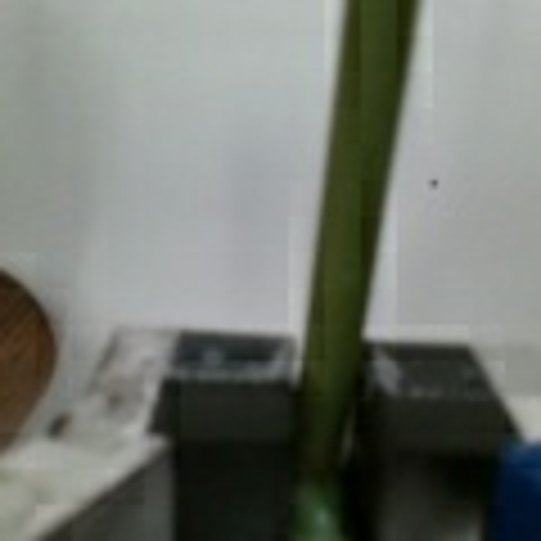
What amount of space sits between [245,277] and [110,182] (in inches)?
2.86

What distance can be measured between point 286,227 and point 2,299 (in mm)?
126

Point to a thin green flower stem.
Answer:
[349,259]

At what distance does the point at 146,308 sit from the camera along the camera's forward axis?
320mm

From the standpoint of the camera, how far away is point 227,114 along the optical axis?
29.0cm

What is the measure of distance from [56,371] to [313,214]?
0.145 m

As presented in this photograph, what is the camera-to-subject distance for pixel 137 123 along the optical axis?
0.292 metres

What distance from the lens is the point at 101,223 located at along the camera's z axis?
306 millimetres

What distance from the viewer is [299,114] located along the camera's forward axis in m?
0.290

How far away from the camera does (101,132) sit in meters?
0.293

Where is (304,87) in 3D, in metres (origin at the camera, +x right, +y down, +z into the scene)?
(0.005, -0.085, 0.287)

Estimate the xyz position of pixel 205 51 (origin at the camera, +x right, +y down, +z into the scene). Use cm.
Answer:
(-3.6, -9.9, 28.2)

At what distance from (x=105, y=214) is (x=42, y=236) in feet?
0.101

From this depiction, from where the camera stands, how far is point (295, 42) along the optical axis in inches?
11.06

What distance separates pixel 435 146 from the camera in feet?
0.967
